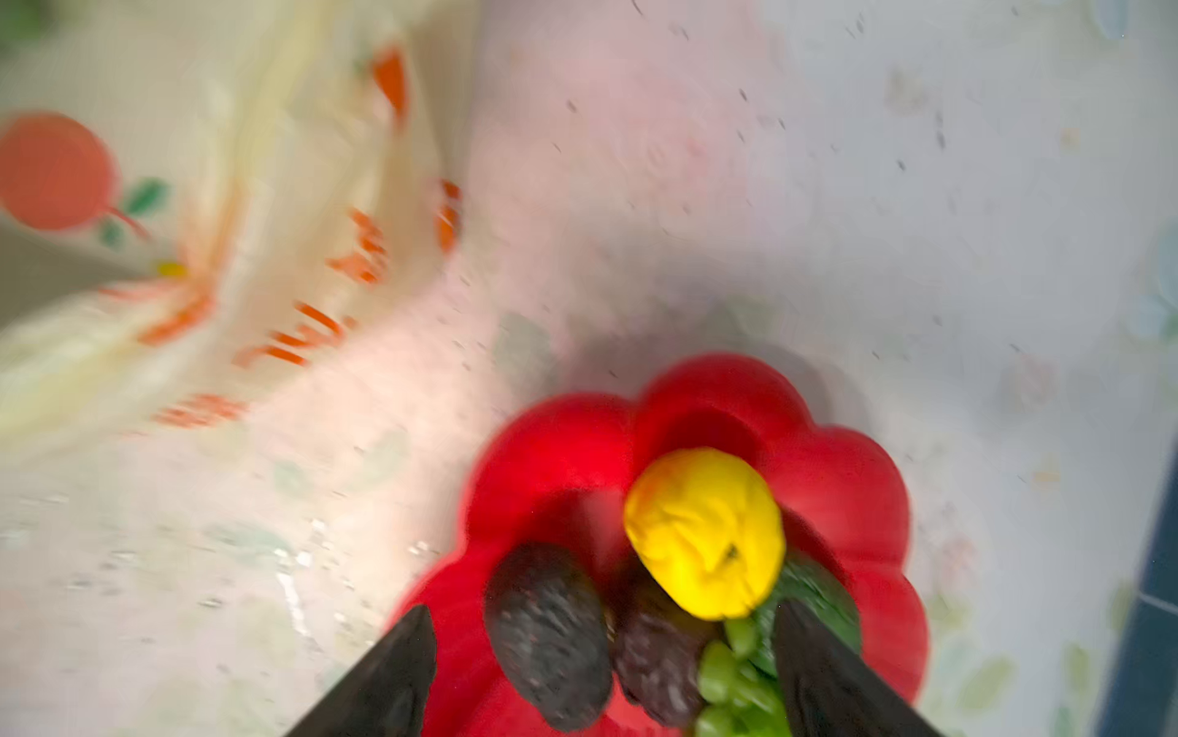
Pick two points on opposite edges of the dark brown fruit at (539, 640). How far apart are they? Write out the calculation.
Physical size ~ 4.6 cm
Opposite edges: (495, 655), (604, 620)
Size in the image = sqrt((604 - 495)**2 + (655 - 620)**2) = 114 px
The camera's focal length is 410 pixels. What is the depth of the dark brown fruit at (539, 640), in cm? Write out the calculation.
Distance = focal length * physical size / size in the image = 410 * 4.6 / 114 = 16.5 cm
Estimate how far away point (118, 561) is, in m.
0.181
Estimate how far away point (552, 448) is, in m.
0.182
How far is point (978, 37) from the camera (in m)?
0.256
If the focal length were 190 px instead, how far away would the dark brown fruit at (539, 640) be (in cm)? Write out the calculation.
Distance = focal length * physical size / size in the image = 190 * 4.6 / 114 = 7.7 cm
